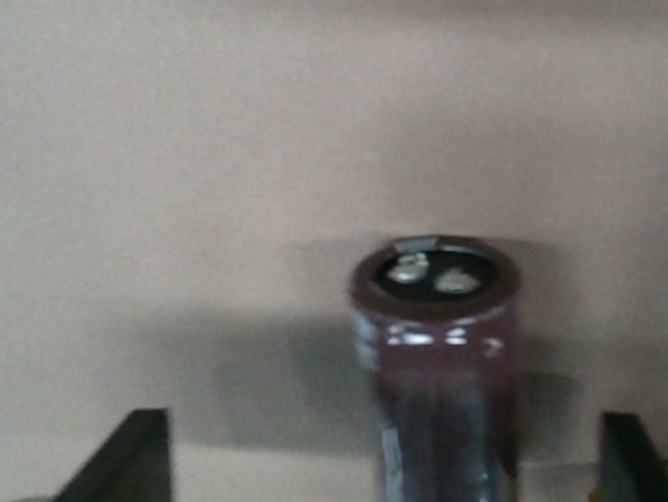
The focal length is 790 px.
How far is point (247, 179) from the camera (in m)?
0.15
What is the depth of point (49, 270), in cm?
15.8
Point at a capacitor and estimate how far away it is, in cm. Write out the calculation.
Position in the image: (438, 430)
Endpoints: (377, 423), (519, 423)
Size in pixels = 519 - 377 = 142 px
True size ≈ 2.5 cm
Depth = focal length · true size / size in pixels = 790 · 2.5 / 142 = 13.9 cm
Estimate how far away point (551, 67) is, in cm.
13.6
